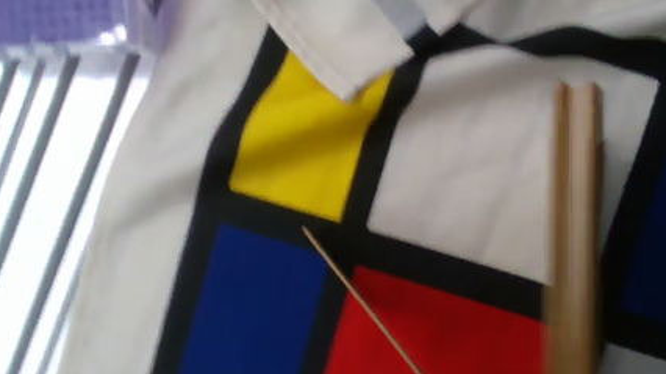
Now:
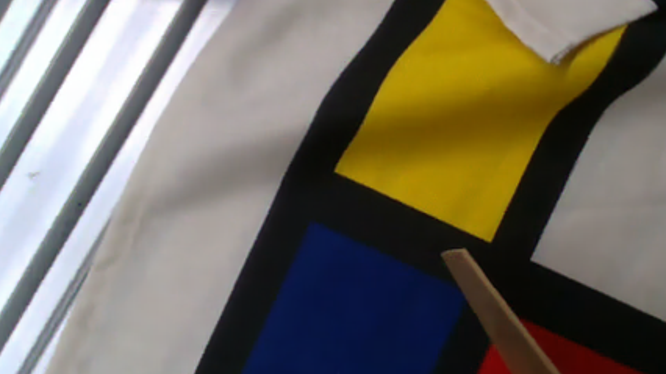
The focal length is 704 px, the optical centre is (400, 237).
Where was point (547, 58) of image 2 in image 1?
[342, 98]
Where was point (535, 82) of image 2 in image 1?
[343, 113]
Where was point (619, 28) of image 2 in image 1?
[390, 71]
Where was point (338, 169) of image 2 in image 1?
[230, 186]
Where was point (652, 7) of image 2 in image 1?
[411, 53]
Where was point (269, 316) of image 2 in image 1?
[201, 289]
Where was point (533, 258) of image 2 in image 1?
[369, 228]
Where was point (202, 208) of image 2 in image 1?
[146, 225]
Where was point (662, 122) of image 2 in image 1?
[438, 125]
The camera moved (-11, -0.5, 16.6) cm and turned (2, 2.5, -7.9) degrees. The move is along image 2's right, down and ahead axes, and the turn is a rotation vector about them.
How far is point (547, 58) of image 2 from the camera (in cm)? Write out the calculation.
Match in image 1: (342, 98)
Lens distortion: small
With the camera's turn undone = (342, 98) rotated by (-2, -2.5, 7.9) degrees = (329, 114)
Shift in x = 329 - 547 = -218 px
Pixels from centre = 329 - 400 = -71 px
Depth = (focal length * move right - pixels from centre * move ahead) / shift = (704 * (-11) - (-71) * 16.6) / (-218) = (-7744 - (-1178.6)) / (-218) = -6565.4 / (-218) = 30.1 cm
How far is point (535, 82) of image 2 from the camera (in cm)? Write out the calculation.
Match in image 1: (343, 113)
Lens distortion: small
With the camera's turn undone = (343, 113) rotated by (-2, -2.5, 7.9) degrees = (328, 129)
Shift in x = 328 - 535 = -207 px
Pixels from centre = 328 - 400 = -72 px
Depth = (focal length * move right - pixels from centre * move ahead) / shift = (704 * (-11) - (-72) * 16.6) / (-207) = (-7744 - (-1195.2)) / (-207) = -6548.8 / (-207) = 31.6 cm
